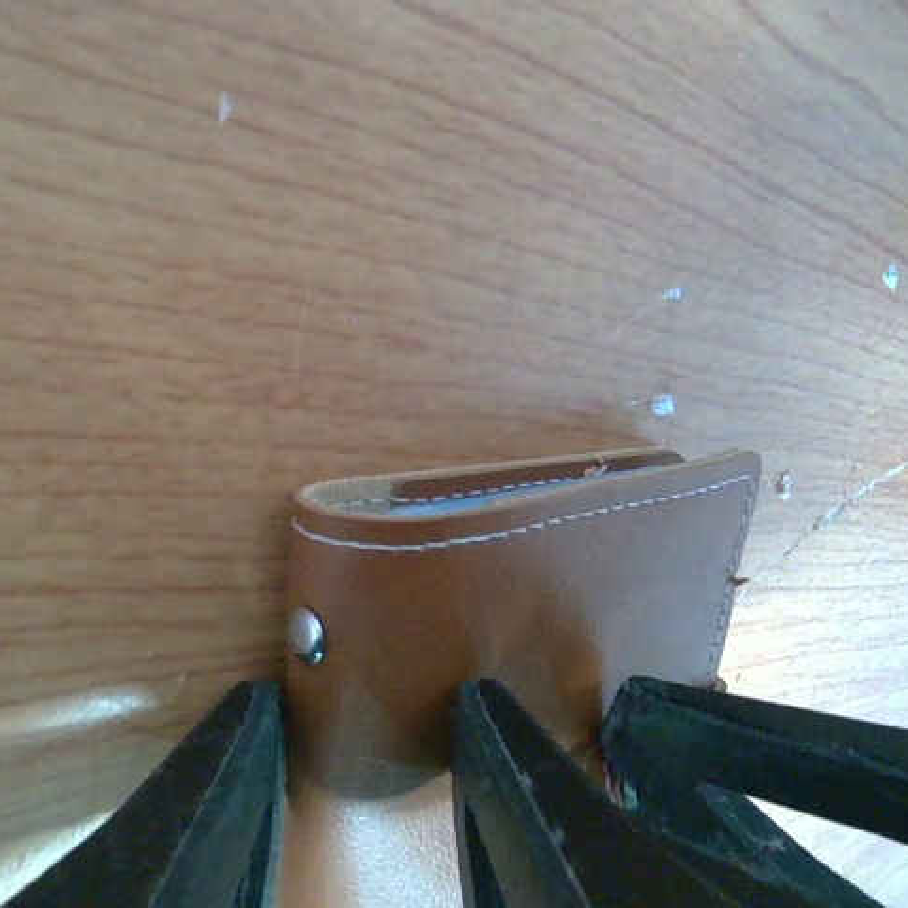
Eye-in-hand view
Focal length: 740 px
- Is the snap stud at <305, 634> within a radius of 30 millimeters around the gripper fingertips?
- yes
